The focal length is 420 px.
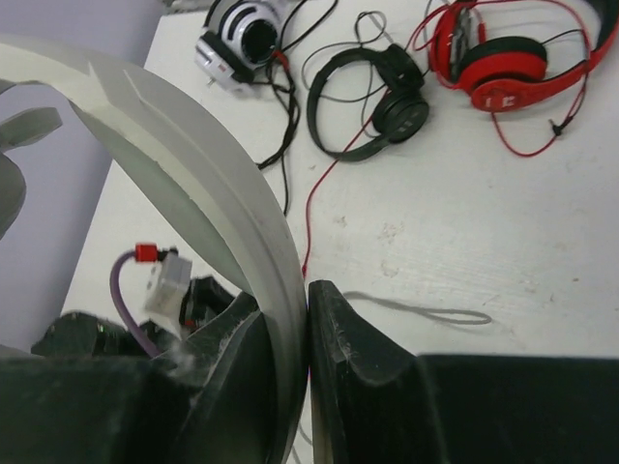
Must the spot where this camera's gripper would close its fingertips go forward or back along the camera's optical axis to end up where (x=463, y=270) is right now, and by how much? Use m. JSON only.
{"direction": "forward", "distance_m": 0.333}

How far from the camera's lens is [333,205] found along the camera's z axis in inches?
22.70

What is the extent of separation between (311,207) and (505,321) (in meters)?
0.281

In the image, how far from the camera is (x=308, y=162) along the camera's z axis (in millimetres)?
611

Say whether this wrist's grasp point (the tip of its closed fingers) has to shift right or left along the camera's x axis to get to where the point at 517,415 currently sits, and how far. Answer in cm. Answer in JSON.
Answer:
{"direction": "right", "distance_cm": 2.2}

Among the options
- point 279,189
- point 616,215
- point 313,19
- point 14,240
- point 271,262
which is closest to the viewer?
point 271,262

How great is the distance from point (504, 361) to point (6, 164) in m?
0.159

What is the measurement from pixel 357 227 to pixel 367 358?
18.95 inches

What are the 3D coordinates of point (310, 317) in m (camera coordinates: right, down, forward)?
(0.000, 0.023, 0.112)

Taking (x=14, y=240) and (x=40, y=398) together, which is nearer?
(x=40, y=398)

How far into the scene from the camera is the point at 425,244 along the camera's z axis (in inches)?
20.01

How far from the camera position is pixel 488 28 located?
525mm

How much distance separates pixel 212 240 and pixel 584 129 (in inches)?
19.51

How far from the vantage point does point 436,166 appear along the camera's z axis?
524 mm

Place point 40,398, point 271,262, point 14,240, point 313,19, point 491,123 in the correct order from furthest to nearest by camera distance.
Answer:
point 14,240 > point 313,19 > point 491,123 > point 271,262 > point 40,398

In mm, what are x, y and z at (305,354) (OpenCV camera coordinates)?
(-1, 33, 112)

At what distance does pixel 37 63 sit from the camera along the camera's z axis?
0.091m

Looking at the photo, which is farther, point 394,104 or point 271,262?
point 394,104

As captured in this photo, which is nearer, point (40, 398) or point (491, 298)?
point (40, 398)

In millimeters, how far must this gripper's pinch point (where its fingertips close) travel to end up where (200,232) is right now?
54

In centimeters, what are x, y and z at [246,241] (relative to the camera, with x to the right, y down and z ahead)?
(-1.5, 0.2, 9.7)

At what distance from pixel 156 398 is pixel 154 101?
8.3 cm

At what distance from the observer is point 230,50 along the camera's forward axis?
24.40 inches

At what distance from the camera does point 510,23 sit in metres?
0.515

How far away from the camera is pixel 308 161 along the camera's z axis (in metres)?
0.611

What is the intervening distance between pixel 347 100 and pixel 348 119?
31 mm

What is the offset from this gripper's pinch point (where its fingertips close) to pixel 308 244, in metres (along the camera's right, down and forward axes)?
(0.004, -0.001, 0.431)
